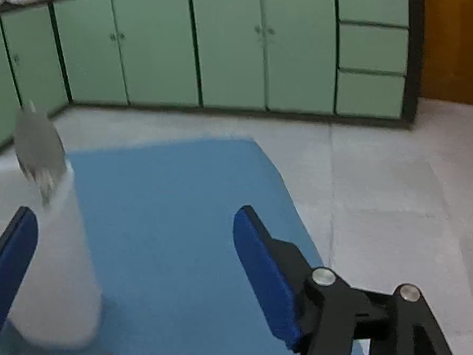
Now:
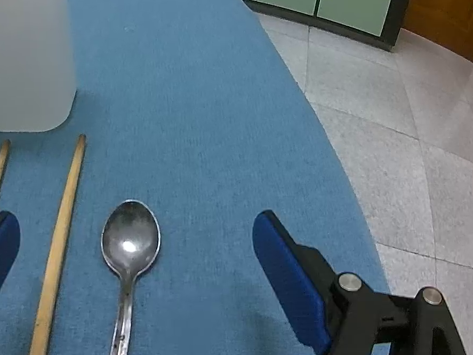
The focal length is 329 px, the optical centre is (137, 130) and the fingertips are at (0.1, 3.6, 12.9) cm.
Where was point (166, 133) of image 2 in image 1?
[187, 349]
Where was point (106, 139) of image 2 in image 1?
out of view
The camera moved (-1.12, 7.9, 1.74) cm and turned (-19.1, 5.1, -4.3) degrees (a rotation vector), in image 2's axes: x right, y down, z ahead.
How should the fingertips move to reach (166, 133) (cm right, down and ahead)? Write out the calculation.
In image 1: (187, 349)
Lens distortion: too large to triangulate
Depth ≈ 21.1 cm
Right of the camera = (x - centre x) × depth / focal length = (166 - 137) × 21.1 / 329 = 1.9 cm
Down from the camera = (y - centre y) × depth / focal length = (133 - 130) × 21.1 / 329 = 0.2 cm
From the fingertips = (right, down, depth) - fingertips = (1.9, 0.2, 21.1) - (0.1, 3.6, 12.9) = (1.8, -3.4, 8.2) cm
Between the fingers? no
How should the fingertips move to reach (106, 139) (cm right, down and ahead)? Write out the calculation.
In image 1: out of view, so can't triangulate
Depth ≈ 20.9 cm
Right of the camera = (x - centre x) × depth / focal length = (106 - 137) × 20.9 / 329 = -2.0 cm
Down from the camera = (y - centre y) × depth / focal length = (139 - 130) × 20.9 / 329 = 0.6 cm
From the fingertips = (right, down, depth) - fingertips = (-2.0, 0.6, 20.9) - (0.1, 3.6, 12.9) = (-2.1, -3.0, 8.0) cm
Between the fingers? no
